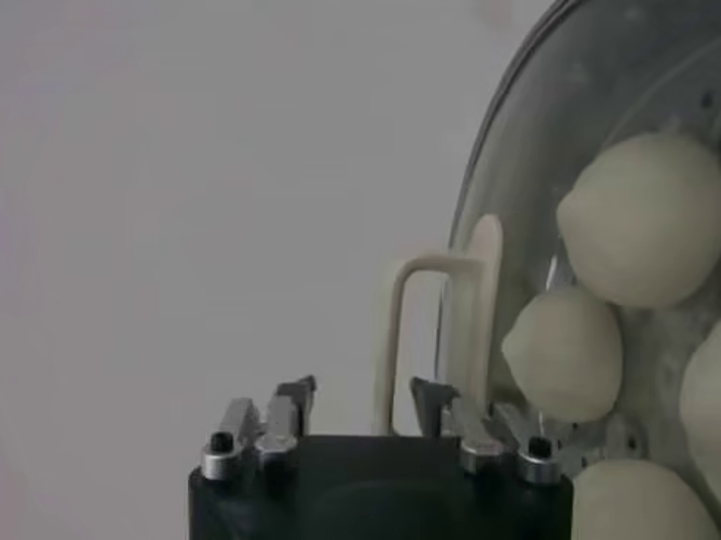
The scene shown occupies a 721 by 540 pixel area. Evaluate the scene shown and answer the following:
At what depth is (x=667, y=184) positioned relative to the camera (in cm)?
21.1

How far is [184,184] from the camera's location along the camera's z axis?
19.91 inches

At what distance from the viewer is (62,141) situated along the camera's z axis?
1.643 feet

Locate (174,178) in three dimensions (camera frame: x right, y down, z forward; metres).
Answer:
(-0.197, -0.096, 0.505)

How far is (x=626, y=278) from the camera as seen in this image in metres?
0.22

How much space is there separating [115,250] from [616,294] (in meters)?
0.47

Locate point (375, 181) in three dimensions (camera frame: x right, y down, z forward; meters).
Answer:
(0.015, -0.093, 0.515)

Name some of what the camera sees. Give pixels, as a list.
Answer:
- handle (473,338)

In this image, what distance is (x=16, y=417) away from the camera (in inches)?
19.59

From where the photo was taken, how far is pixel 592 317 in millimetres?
273

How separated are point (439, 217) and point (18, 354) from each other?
0.47m

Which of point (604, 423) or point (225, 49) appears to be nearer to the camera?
point (604, 423)

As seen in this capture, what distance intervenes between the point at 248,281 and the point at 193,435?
0.18m

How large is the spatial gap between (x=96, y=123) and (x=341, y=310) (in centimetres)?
32.5

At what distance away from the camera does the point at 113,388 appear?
0.50m

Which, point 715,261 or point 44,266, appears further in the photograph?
point 44,266

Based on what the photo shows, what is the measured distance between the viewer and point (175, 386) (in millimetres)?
508

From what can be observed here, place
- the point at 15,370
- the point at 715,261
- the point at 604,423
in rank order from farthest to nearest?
1. the point at 15,370
2. the point at 604,423
3. the point at 715,261
